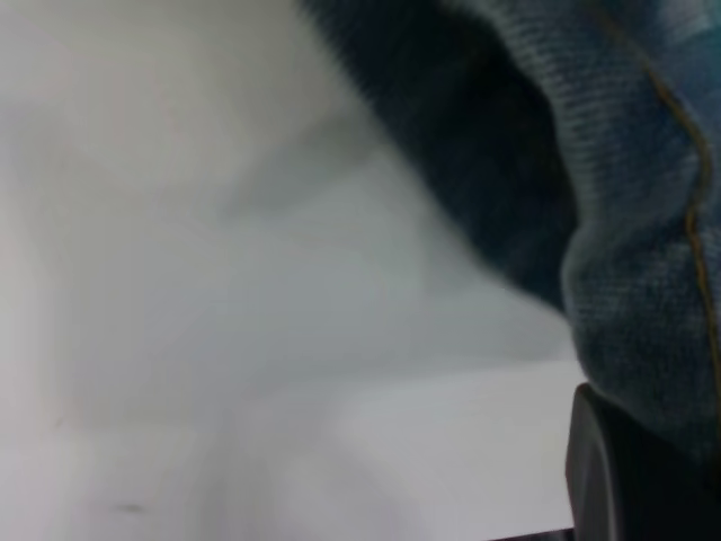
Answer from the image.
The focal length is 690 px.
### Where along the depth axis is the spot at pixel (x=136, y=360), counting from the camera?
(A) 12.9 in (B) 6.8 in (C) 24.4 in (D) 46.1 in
(B)

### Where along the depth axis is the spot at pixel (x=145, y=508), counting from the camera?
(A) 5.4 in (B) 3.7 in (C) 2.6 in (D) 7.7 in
(D)

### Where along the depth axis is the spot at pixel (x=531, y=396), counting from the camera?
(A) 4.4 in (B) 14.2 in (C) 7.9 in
(C)

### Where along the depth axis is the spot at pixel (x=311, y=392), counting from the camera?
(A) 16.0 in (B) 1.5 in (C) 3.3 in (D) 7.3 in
(D)

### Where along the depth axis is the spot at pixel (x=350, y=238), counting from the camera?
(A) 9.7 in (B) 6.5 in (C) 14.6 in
(B)

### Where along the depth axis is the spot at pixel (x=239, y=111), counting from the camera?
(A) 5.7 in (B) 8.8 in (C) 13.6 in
(A)

